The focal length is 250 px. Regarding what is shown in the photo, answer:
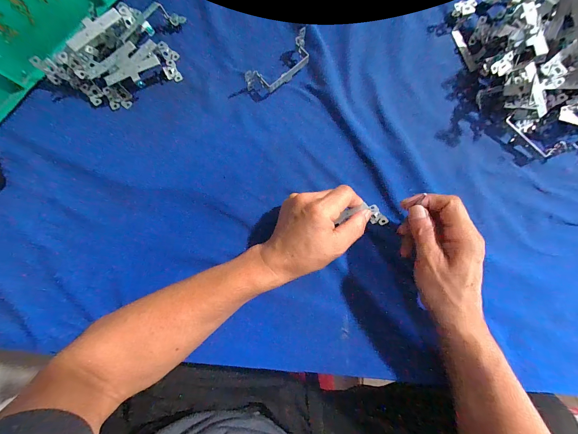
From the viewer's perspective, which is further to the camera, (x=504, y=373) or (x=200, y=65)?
(x=200, y=65)

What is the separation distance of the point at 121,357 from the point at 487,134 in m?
0.51

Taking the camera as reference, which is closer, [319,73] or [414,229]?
[414,229]

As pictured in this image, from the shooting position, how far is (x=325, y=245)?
0.846 feet

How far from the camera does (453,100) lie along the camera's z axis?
35.0 centimetres

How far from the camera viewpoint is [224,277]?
0.879 feet

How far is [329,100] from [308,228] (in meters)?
0.20

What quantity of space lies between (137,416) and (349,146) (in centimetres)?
46.0

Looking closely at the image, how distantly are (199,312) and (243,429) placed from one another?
0.17m

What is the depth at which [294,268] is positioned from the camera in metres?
0.27

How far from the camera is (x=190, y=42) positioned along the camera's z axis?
35.7 centimetres

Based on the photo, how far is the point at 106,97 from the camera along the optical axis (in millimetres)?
338

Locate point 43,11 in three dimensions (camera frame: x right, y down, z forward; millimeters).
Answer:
(-303, -254, 304)

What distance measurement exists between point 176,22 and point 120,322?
397 millimetres

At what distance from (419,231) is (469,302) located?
0.257 ft

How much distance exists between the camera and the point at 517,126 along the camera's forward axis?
1.119 ft

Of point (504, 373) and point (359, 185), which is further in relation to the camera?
point (359, 185)

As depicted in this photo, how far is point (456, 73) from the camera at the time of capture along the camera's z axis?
0.35 m

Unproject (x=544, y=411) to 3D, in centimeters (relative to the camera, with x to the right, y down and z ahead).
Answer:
(33.6, 25.6, 32.5)

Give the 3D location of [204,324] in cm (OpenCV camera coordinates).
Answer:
(-9.1, 11.6, 26.7)

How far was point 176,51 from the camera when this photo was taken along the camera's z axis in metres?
0.35
